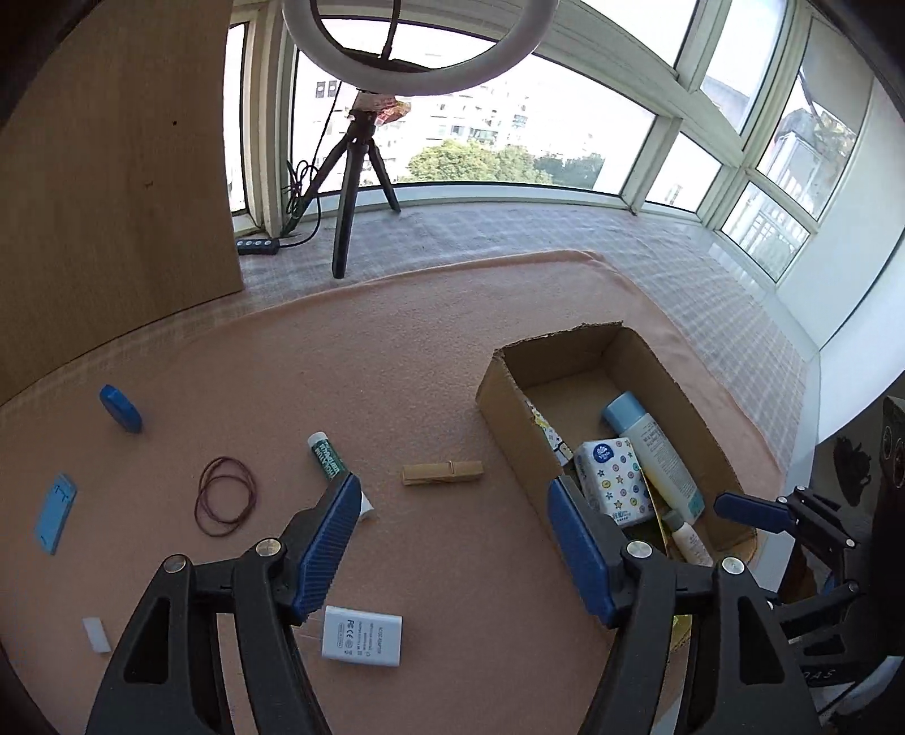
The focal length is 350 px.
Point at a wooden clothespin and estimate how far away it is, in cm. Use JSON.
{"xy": [443, 472], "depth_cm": 24.7}
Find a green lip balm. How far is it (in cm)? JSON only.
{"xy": [326, 455], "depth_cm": 23.2}
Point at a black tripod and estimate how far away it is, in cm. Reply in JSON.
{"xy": [354, 181], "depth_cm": 33.0}
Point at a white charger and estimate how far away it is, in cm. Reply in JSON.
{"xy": [362, 636], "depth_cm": 15.9}
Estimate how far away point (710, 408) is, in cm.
37.6
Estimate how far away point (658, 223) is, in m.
0.842
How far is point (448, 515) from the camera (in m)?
0.240
